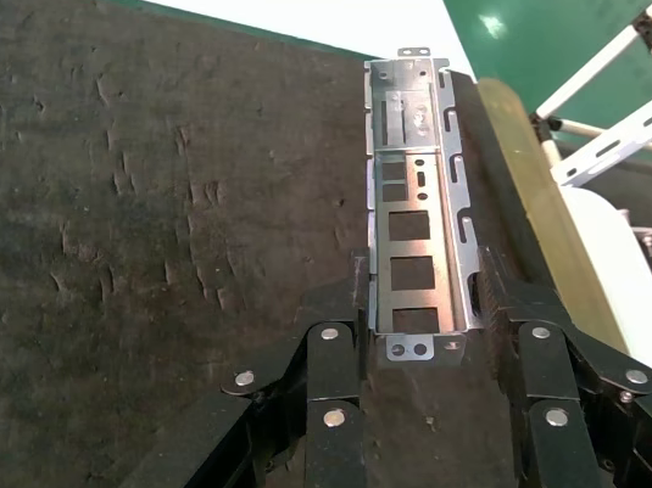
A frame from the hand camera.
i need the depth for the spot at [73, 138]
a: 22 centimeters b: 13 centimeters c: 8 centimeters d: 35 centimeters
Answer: a
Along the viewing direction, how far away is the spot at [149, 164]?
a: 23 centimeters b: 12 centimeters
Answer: a
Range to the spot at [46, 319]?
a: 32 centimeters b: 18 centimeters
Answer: b
